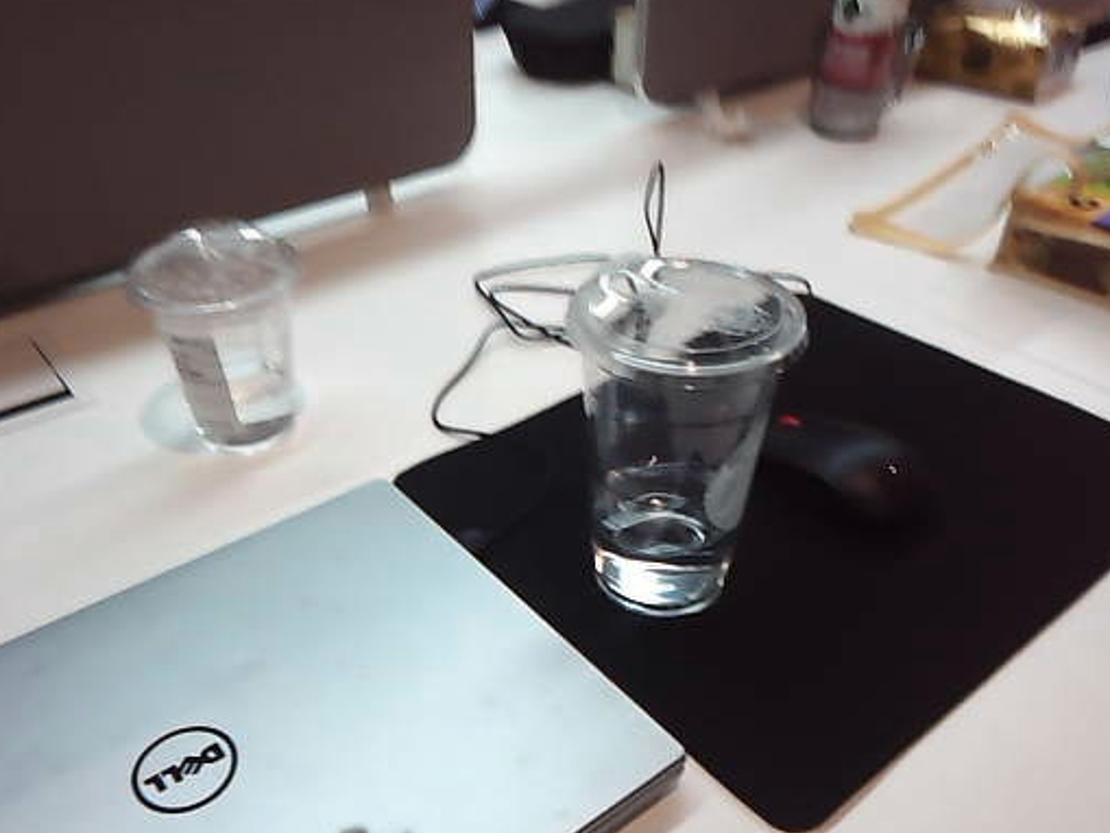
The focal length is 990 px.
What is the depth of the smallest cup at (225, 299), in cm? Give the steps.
True size ≈ 12.9 cm
Edge pixels: (190, 227), (289, 428)
Size in pixels = √((289 - 190)² + (428 - 227)²) = 224 px
Distance from the camera = focal length · true size / size in pixels = 990 · 12.9 / 224 = 57.0 cm
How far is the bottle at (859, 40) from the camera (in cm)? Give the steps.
True size ≈ 6.7 cm
Edge pixels: (829, 35), (902, 49)
Size in pixels = √((902 - 829)² + (49 - 35)²) = 74 px
Distance from the camera = focal length · true size / size in pixels = 990 · 6.7 / 74 = 89.6 cm
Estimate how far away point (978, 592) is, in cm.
47.4
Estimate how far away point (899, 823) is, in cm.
38.1
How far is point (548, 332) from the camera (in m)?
0.689
